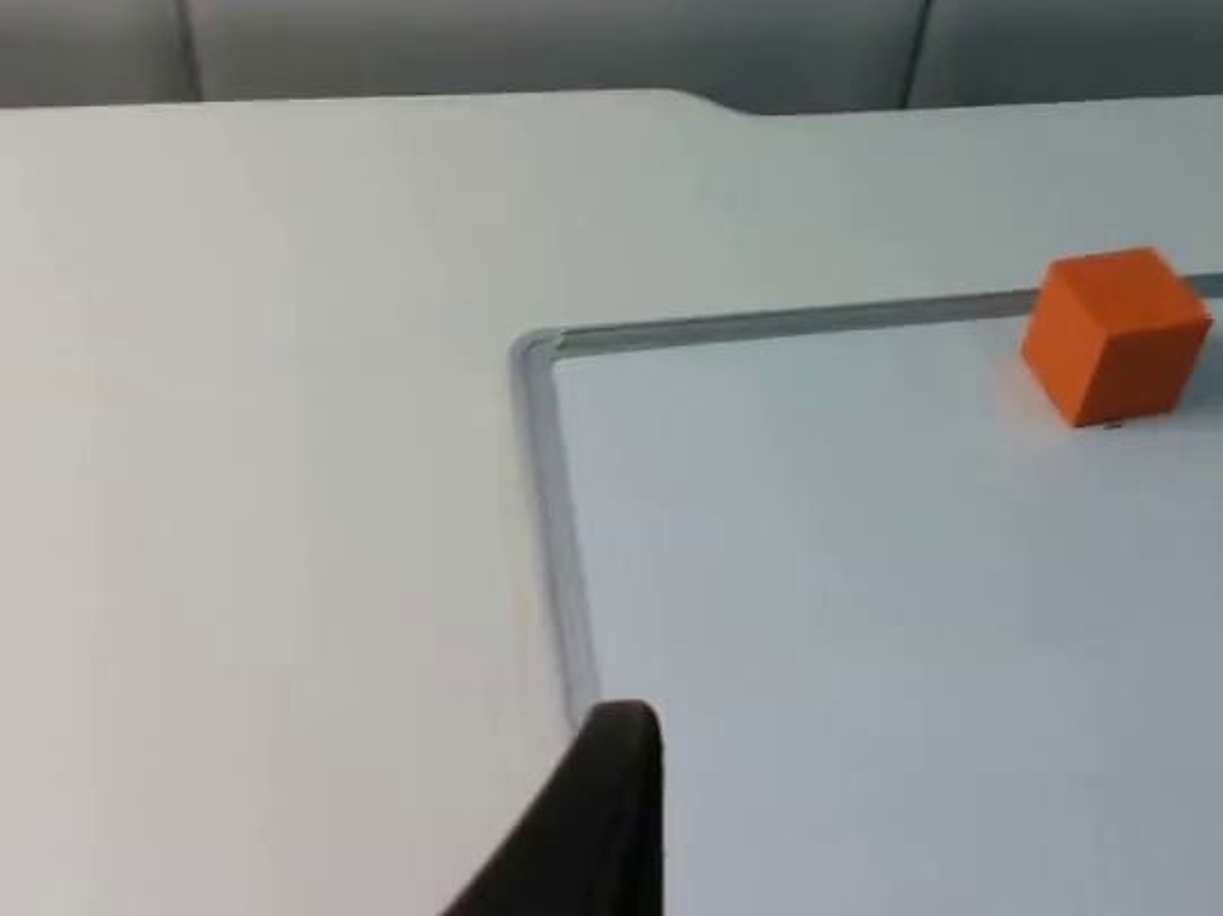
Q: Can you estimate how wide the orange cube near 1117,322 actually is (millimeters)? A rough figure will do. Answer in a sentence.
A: My estimate is 78 millimetres.
